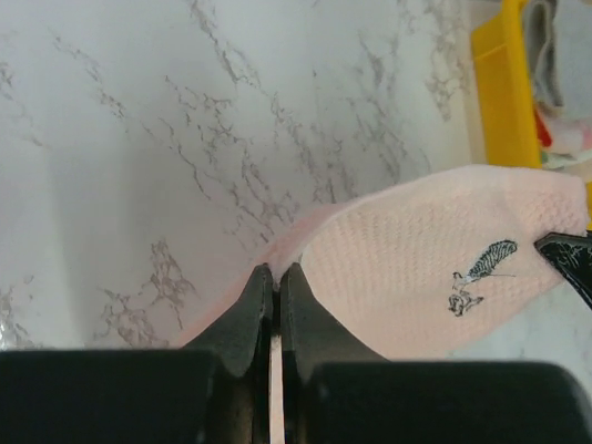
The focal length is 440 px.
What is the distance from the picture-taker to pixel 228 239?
33.8 cm

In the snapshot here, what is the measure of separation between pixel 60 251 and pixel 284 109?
0.673ft

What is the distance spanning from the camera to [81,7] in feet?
0.982

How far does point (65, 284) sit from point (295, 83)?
23.9cm

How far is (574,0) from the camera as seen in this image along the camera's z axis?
428 millimetres

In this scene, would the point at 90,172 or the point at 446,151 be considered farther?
the point at 446,151

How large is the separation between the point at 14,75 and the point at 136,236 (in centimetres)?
13.2

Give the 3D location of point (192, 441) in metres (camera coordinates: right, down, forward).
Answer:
(-0.008, 0.017, 0.033)

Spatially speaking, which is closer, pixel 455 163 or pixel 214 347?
pixel 214 347

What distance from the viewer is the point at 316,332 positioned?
0.088 m

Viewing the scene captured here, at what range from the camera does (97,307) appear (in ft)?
0.959

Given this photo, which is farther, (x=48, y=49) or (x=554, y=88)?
(x=554, y=88)

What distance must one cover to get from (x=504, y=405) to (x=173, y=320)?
30.7 centimetres

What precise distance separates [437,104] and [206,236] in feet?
0.908

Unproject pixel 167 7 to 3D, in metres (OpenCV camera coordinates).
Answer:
(-0.098, -0.165, 0.327)

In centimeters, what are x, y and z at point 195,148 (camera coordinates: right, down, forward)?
(-7.7, -5.6, 33.1)

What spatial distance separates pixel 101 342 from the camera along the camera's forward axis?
0.292m

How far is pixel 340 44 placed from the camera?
1.308 ft

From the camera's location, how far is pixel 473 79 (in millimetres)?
475

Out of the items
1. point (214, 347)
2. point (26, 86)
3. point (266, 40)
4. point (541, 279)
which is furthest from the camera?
point (266, 40)

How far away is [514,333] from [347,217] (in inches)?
16.35

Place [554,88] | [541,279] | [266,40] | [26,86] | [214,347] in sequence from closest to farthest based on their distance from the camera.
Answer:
[214,347], [541,279], [26,86], [266,40], [554,88]

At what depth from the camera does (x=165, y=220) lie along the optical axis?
317 millimetres
